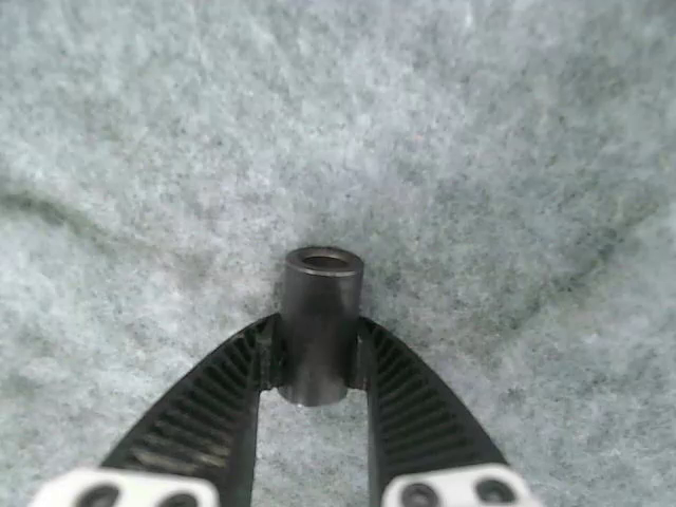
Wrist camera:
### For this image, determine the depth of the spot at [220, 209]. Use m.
The spot at [220, 209] sits about 0.119 m away.

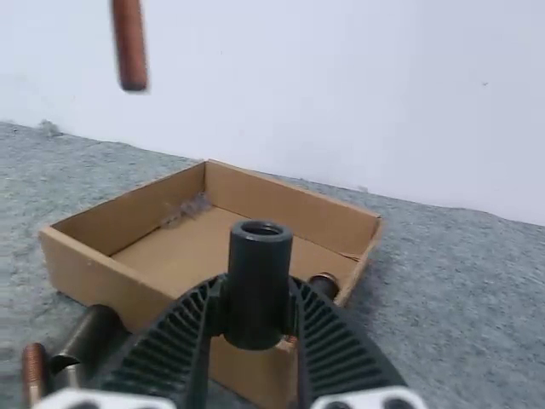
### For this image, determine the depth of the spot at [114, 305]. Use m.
The spot at [114, 305] sits about 0.228 m away.

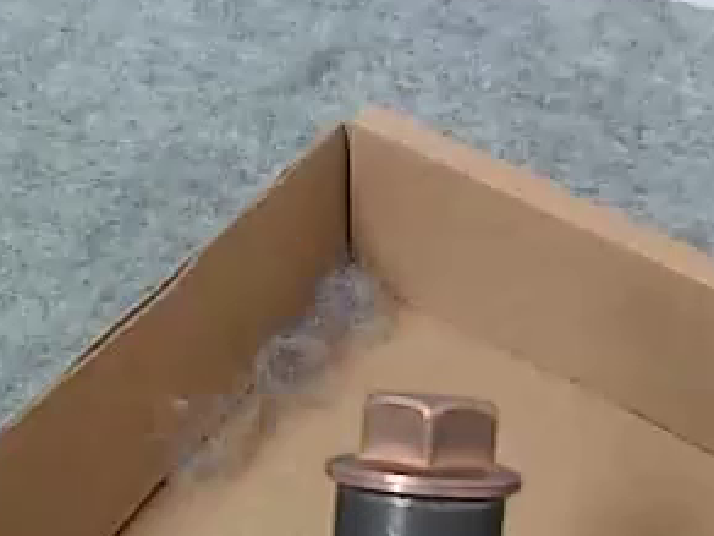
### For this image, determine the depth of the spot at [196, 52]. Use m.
The spot at [196, 52] sits about 0.337 m away.

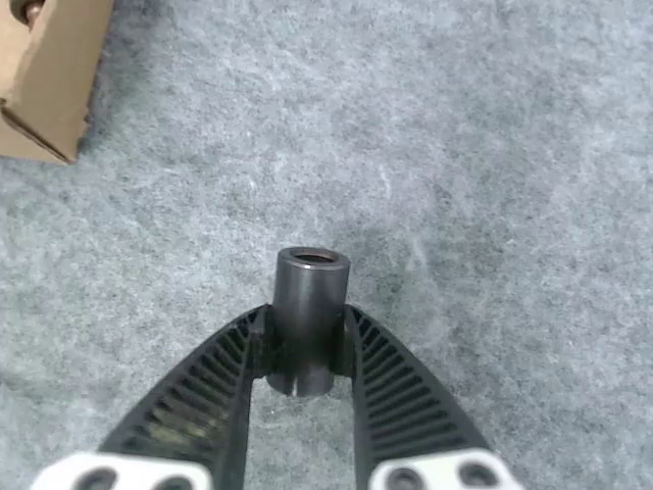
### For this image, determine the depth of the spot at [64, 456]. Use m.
The spot at [64, 456] sits about 0.149 m away.

